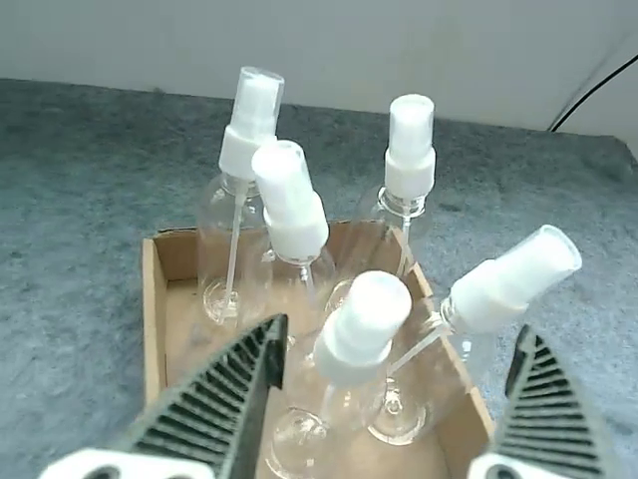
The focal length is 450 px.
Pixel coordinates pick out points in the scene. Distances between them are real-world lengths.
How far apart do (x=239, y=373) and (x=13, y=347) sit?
0.198 meters

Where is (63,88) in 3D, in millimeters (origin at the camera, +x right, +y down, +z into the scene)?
(-225, -128, 379)

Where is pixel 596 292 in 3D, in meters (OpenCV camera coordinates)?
(0.205, 0.041, 0.348)

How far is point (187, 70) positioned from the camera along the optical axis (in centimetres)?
39.4

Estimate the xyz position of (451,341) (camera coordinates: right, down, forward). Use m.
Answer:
(0.050, 0.042, 0.187)

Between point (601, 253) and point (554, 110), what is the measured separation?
18.1 centimetres

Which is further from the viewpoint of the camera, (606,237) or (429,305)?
(606,237)

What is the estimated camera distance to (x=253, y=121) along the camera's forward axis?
7.05 inches

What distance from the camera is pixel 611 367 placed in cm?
30.4

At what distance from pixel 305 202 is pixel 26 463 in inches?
7.06

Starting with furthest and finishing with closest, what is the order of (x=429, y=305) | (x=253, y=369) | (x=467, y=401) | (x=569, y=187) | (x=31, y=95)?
(x=569, y=187), (x=31, y=95), (x=467, y=401), (x=429, y=305), (x=253, y=369)

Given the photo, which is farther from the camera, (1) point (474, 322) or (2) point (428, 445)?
(2) point (428, 445)

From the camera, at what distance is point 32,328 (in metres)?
0.243

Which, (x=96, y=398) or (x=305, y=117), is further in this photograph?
(x=305, y=117)

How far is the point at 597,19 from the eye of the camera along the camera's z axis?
40.5 centimetres

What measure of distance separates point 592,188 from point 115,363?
1.432ft

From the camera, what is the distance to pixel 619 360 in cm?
31.0

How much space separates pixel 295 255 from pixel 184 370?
115 millimetres

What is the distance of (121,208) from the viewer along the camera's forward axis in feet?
1.016

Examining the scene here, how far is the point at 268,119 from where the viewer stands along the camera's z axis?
181 millimetres

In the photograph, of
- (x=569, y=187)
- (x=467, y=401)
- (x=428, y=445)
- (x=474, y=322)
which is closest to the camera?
(x=474, y=322)

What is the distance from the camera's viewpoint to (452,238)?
0.356 meters

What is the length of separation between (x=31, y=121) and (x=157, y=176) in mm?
110
